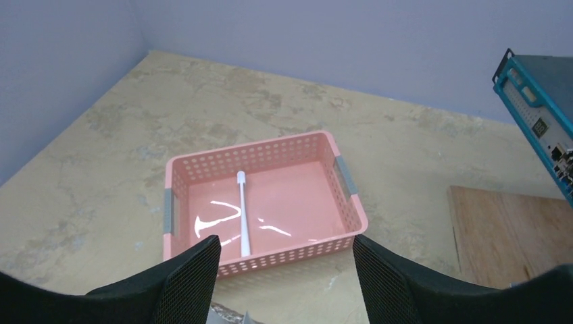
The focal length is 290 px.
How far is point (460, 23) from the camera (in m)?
0.551
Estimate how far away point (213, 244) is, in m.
0.128
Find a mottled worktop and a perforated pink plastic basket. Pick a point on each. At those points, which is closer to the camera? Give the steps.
Mottled worktop: at (135, 135), depth: about 65.8 cm
Perforated pink plastic basket: at (253, 148), depth: about 53.4 cm
Comparison: 53.4 < 65.8
Closer: perforated pink plastic basket
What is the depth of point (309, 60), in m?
0.725
